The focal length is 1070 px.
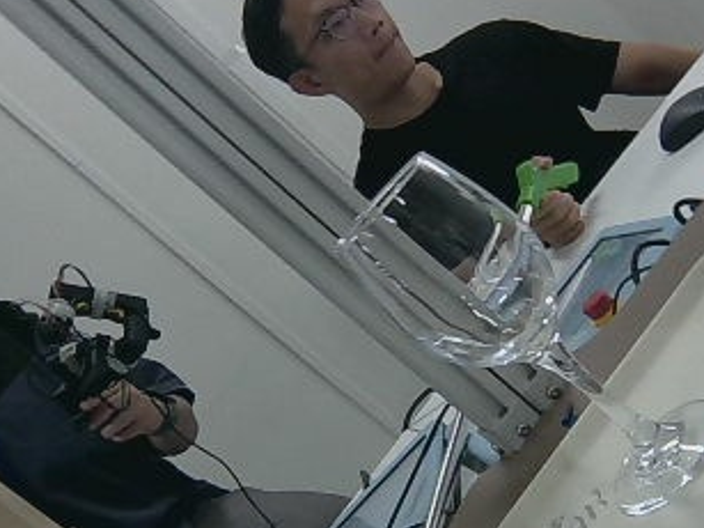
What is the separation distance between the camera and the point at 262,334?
8.745 ft

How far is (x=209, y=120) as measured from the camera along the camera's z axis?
67.7 centimetres

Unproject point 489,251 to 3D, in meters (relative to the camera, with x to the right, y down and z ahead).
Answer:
(0.062, -0.006, 0.484)

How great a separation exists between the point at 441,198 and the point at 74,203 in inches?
87.81

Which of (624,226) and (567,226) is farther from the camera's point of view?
(567,226)

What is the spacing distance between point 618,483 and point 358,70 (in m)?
1.232

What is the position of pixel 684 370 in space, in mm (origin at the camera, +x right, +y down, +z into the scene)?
(185, 59, 584)

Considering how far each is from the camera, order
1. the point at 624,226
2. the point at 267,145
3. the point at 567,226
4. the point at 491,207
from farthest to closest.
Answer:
the point at 567,226 > the point at 624,226 > the point at 267,145 > the point at 491,207

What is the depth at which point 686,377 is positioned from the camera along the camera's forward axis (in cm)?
57.7

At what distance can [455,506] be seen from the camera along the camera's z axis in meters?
1.012

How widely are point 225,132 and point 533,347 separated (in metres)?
0.271

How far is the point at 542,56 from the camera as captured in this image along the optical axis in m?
1.801

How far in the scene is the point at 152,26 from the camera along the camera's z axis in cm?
67.8

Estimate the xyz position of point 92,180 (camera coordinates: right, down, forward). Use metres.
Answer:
(-0.619, -0.198, 2.610)

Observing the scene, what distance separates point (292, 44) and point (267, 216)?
1.070 meters

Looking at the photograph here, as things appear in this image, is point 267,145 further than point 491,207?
Yes

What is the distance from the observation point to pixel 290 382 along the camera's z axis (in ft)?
8.755

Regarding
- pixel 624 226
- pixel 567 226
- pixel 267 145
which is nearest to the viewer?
pixel 267 145

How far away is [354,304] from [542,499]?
177 mm

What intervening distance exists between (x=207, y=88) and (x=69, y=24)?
0.292 feet

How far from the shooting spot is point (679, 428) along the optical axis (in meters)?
0.528

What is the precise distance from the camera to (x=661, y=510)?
496mm
